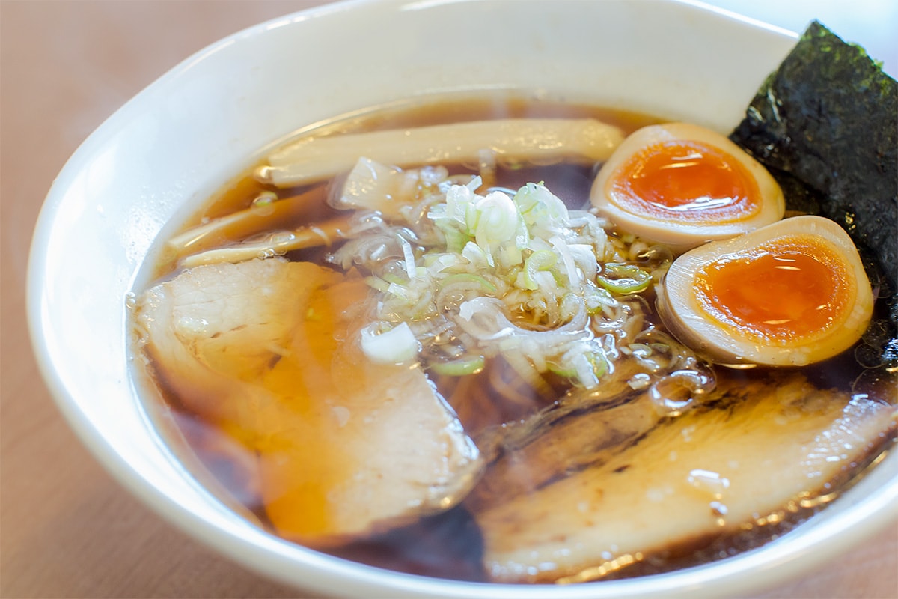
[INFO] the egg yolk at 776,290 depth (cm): 22
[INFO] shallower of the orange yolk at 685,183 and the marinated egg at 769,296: marinated egg
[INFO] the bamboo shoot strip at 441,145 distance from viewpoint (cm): 28
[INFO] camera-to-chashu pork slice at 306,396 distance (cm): 21
